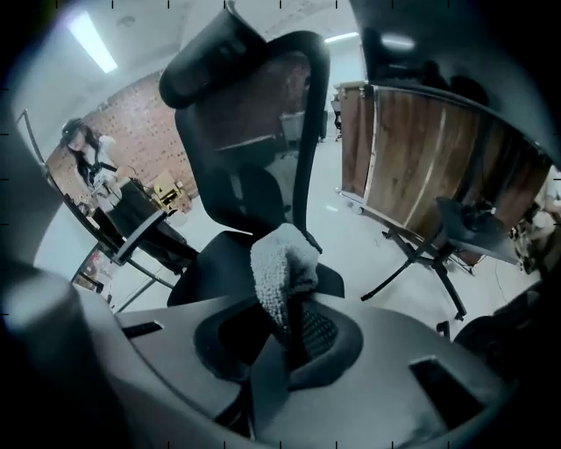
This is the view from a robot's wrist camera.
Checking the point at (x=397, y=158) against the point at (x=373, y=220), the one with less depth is the point at (x=397, y=158).
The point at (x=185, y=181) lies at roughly 2.24 m from the camera.
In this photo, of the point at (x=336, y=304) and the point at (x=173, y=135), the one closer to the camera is the point at (x=336, y=304).
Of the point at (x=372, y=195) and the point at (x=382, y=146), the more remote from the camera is the point at (x=372, y=195).
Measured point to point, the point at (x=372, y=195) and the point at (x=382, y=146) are 0.38 m apart.
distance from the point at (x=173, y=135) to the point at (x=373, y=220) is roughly 3.36 m
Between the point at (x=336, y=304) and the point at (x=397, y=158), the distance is 0.95 m.
